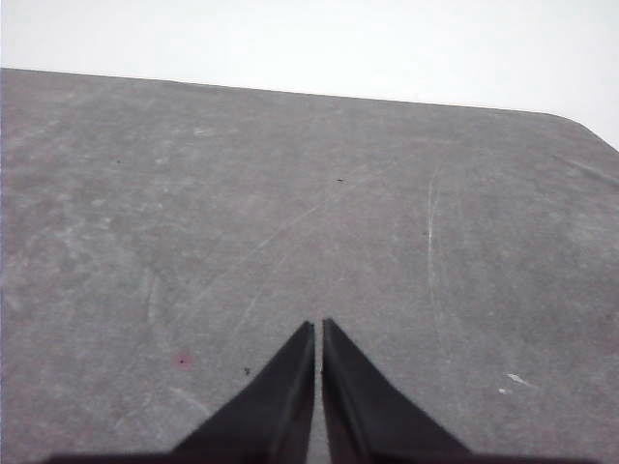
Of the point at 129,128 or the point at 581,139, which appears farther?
the point at 581,139

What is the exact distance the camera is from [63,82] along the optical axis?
2.112 feet

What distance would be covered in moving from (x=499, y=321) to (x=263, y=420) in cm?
26.3

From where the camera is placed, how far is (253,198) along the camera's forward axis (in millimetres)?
409

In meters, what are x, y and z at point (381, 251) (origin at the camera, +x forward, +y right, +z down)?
(0.355, 0.052, 0.017)

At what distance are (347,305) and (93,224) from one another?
216 mm

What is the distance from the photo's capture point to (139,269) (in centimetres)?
31.3

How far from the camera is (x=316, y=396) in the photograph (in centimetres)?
23.5

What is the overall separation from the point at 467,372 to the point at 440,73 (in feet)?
1.76

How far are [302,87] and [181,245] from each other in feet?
1.41

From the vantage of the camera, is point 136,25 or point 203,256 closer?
point 203,256

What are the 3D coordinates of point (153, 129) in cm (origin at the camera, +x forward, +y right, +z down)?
(52.7, -19.7, -12.2)

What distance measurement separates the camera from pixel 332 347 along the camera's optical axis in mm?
106

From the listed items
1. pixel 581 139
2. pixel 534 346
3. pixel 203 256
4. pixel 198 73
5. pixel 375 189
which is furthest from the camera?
pixel 198 73

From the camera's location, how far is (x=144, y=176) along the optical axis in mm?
426

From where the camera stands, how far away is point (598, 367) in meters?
0.27

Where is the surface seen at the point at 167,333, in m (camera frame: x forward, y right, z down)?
(0.266, -0.091, 0.062)

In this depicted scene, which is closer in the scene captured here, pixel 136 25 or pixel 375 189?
pixel 375 189

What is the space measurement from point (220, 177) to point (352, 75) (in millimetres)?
340

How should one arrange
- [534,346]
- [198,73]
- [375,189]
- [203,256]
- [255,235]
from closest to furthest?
[534,346] → [203,256] → [255,235] → [375,189] → [198,73]

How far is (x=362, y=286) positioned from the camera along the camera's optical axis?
12.49 inches

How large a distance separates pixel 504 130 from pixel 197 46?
46.8 cm

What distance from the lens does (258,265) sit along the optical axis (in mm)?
328
